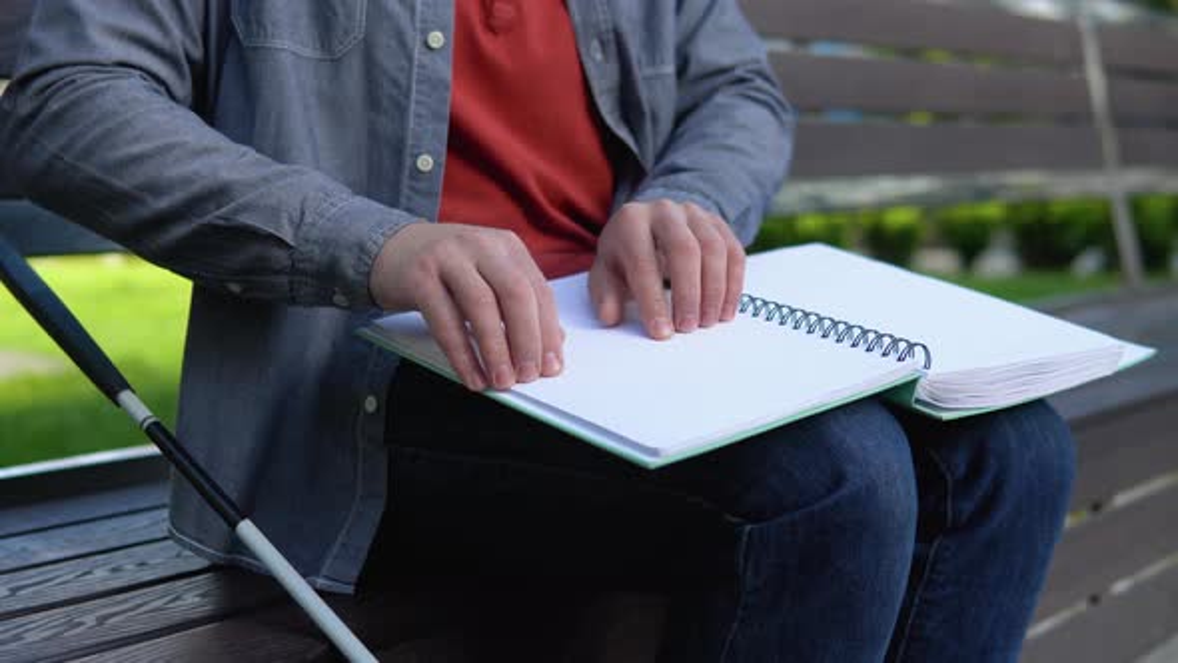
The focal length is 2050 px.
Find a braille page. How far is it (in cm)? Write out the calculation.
Location: (669, 378)
Edge pixels: (366, 334), (909, 378)
Apparent size = √((909 − 366)² + (378 − 334)²) = 545 px
Real size ≈ 34.8 cm
Depth = focal length × real size / apparent size = 2050 × 34.8 / 545 = 130.9 cm
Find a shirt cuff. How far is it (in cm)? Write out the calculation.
Location: (342, 252)
Edge pixels: (300, 304), (380, 204)
Apparent size = √((380 − 300)² + (304 − 204)²) = 128 px
Real size ≈ 8.6 cm
Depth = focal length × real size / apparent size = 2050 × 8.6 / 128 = 137.7 cm
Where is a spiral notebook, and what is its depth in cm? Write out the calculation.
Location: (791, 358)
Edge pixels: (372, 340), (1151, 352)
Apparent size = √((1151 − 372)² + (352 − 340)²) = 779 px
Real size ≈ 52.9 cm
Depth = focal length × real size / apparent size = 2050 × 52.9 / 779 = 139.2 cm
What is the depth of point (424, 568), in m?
1.591
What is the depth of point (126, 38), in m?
1.442
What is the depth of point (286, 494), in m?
1.536
